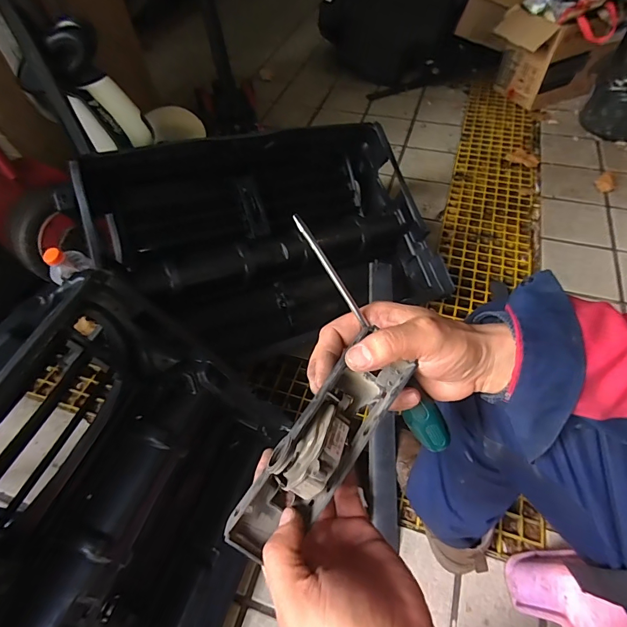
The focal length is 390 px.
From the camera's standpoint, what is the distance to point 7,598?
19.97 inches

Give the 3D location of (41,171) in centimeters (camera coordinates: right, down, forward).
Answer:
(-72.8, -38.0, 104.5)

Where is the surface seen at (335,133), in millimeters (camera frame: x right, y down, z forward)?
(59, -486, 1053)

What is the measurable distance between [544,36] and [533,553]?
1.827 m

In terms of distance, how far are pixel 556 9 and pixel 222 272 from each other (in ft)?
5.517

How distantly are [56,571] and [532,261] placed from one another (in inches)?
52.01

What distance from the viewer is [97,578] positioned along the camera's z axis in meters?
0.536

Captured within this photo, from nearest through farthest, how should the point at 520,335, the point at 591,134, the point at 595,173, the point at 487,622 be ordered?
the point at 520,335 → the point at 487,622 → the point at 595,173 → the point at 591,134

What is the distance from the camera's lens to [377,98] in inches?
73.46

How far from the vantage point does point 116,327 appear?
0.719m

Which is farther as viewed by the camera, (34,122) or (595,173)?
(595,173)

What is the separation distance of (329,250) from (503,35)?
4.598ft

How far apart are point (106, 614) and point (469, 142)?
183.5cm

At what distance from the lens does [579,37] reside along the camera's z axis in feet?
4.874

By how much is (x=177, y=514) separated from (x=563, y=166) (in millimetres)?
1662

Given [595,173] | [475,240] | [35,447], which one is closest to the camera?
[35,447]

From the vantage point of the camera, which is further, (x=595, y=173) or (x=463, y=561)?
(x=595, y=173)

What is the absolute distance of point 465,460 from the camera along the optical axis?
0.489m

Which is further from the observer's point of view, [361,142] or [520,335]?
[361,142]

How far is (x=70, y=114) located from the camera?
95.9 cm

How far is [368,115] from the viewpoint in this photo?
177.7cm

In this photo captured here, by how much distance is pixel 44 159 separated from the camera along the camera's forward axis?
1.050 m

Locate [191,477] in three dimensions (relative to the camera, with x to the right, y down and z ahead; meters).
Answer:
(-0.247, 0.330, 0.788)
